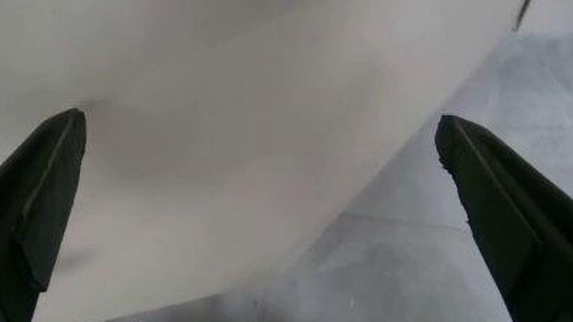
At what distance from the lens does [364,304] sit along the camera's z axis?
0.652 metres

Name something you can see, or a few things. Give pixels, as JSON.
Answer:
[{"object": "door panel", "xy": [203, 10]}]

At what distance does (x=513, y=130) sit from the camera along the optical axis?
25.41 inches

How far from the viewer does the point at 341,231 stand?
685 millimetres

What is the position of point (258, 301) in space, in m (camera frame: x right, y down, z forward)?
(-0.043, 0.207, 0.695)

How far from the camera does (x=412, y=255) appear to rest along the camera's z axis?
0.648m

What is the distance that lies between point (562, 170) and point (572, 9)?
0.263 metres

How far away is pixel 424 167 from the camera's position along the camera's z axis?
669 millimetres

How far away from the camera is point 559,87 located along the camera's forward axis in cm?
63.8

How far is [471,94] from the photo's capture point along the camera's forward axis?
0.672 metres

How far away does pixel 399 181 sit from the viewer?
0.675 metres

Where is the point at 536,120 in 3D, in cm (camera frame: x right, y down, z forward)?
(32.0, -5.3, 63.8)
